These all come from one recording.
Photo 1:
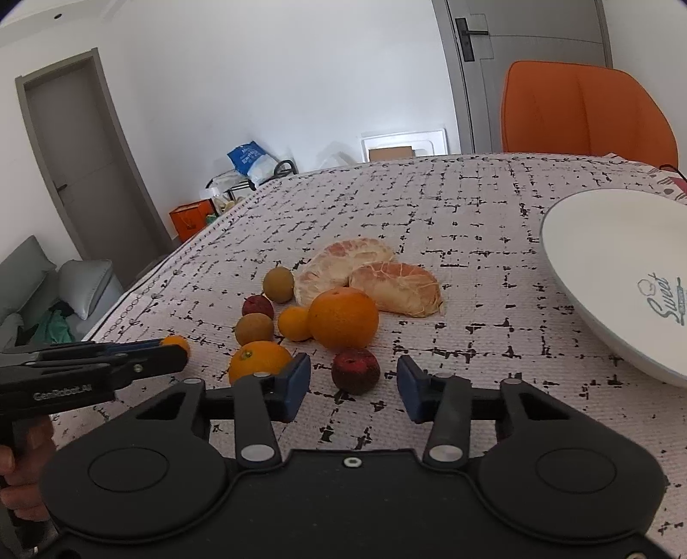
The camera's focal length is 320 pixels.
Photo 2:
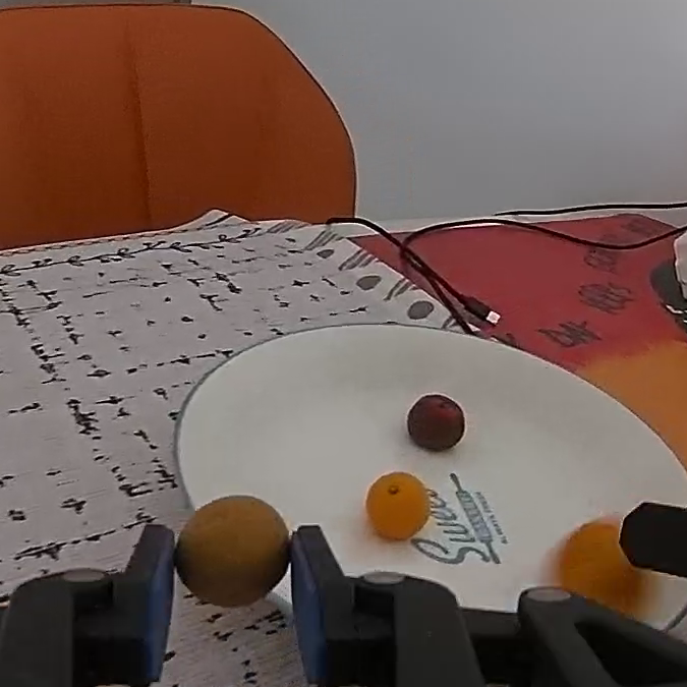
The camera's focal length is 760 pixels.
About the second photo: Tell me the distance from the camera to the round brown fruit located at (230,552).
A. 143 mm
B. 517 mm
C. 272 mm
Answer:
A.
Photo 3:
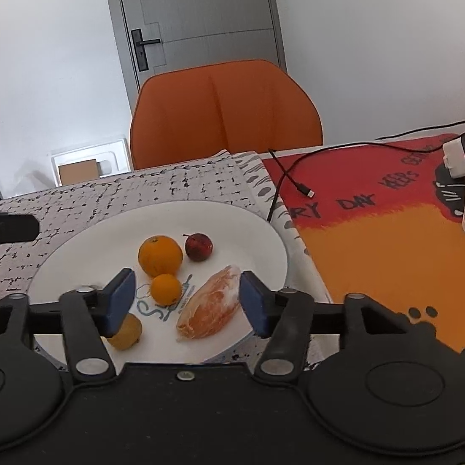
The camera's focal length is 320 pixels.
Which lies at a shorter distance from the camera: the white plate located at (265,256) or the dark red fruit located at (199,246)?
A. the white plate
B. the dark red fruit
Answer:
A.
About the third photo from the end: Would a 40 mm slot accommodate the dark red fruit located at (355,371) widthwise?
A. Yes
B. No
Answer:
A.
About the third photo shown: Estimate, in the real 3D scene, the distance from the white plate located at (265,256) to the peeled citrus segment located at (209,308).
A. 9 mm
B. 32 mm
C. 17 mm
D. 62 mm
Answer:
D.
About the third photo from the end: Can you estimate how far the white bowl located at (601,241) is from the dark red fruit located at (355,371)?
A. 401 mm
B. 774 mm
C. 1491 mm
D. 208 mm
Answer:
D.
